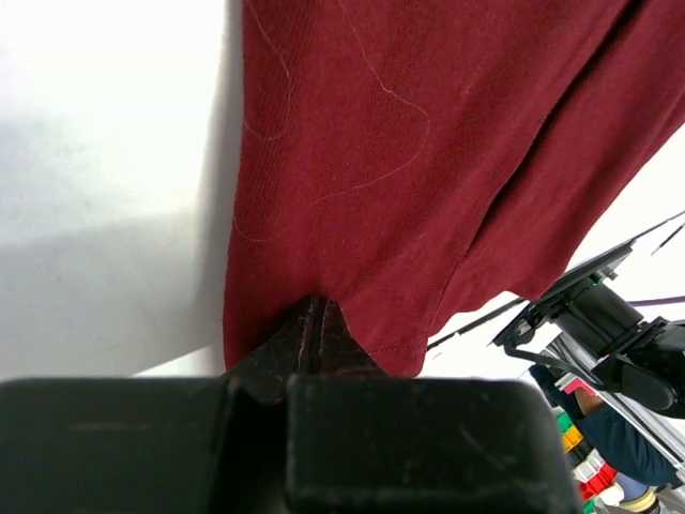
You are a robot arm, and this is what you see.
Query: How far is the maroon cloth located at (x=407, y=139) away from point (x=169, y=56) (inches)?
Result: 2.9 inches
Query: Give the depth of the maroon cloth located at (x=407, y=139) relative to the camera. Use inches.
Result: The maroon cloth located at (x=407, y=139) sits about 4.8 inches away.
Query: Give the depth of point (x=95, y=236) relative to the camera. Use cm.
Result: Roughly 8.0 centimetres.
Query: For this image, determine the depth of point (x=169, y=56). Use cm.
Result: Point (x=169, y=56) sits about 6.5 centimetres away.
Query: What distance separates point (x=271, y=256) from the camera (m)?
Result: Around 0.115 metres.
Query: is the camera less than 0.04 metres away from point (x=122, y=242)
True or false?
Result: False.
